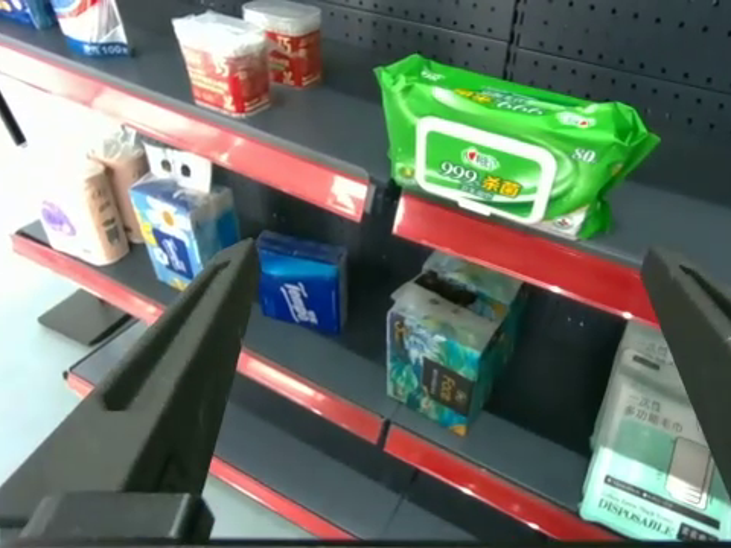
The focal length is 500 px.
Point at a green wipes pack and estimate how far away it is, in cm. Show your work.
Position in the image: (517, 145)
Edges: (386, 121), (625, 177)
Size in pixels = sqrt((625 - 386)^2 + (177 - 121)^2) = 245 px
True size ≈ 19.3 cm
Distance = focal length * true size / size in pixels = 500 * 19.3 / 245 = 39.4 cm
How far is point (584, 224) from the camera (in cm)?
39.8
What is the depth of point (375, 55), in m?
0.71
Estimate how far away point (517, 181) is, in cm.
38.6
